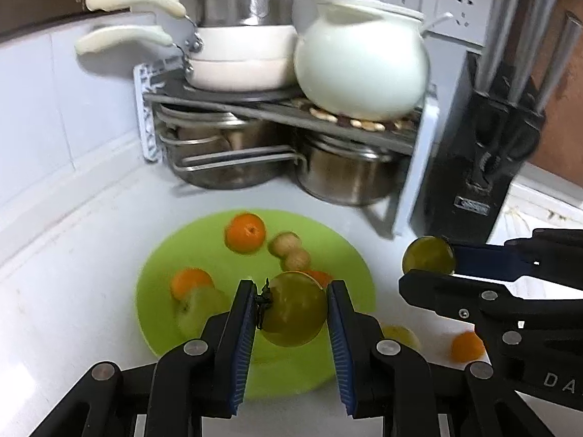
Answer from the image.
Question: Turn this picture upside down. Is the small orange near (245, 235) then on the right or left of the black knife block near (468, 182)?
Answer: Right.

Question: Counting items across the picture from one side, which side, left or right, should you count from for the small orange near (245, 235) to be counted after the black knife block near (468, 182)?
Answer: Right.

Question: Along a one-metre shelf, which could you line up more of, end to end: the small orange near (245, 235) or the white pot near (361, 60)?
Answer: The small orange.

